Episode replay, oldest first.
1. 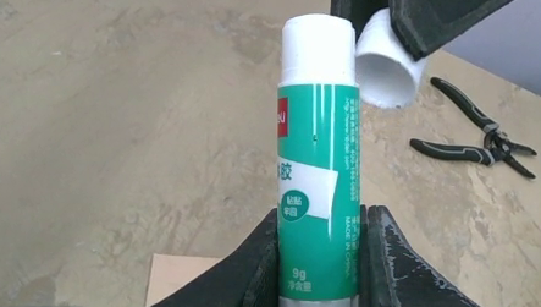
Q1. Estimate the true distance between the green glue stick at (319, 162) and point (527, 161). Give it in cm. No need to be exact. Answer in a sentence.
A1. A straight line from the green glue stick at (319, 162) to point (527, 161) would be 59 centimetres long.

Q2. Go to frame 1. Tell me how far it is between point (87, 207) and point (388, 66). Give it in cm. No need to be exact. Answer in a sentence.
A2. The estimated distance from point (388, 66) to point (87, 207) is 37 centimetres.

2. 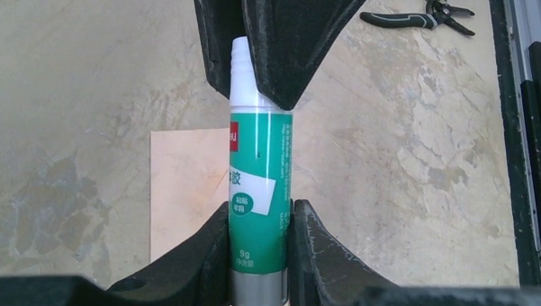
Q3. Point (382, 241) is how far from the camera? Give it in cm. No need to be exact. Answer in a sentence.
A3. Point (382, 241) lies at roughly 36 centimetres from the camera.

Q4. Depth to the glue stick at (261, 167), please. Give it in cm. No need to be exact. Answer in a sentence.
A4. The glue stick at (261, 167) appears at a camera distance of 11 centimetres.

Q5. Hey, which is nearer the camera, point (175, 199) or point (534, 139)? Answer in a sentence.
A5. Of point (175, 199) and point (534, 139), the lower depth value goes to point (175, 199).

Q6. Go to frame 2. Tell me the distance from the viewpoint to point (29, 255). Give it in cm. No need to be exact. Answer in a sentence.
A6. The estimated depth of point (29, 255) from the camera is 31 centimetres.

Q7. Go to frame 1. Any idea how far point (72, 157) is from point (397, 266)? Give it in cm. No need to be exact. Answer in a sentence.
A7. Taking depth into account, point (72, 157) and point (397, 266) are 43 centimetres apart.

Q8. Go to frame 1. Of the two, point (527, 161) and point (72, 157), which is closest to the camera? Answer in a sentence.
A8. Of the two, point (527, 161) and point (72, 157), the one nearest the camera is point (72, 157).

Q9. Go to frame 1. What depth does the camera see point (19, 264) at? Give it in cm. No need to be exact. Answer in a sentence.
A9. The range from the camera to point (19, 264) is 42 centimetres.

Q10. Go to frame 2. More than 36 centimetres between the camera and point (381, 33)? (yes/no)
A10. Yes

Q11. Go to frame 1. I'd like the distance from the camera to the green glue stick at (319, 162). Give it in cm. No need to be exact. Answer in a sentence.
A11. From the lens, the green glue stick at (319, 162) is about 11 centimetres away.

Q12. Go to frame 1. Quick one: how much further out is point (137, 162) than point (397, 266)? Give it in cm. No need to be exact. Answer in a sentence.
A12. The extra depth of point (137, 162) over point (397, 266) is 39 centimetres.

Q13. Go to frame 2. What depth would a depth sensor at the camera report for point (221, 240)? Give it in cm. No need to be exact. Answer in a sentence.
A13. Measured from the camera, point (221, 240) is 11 centimetres away.

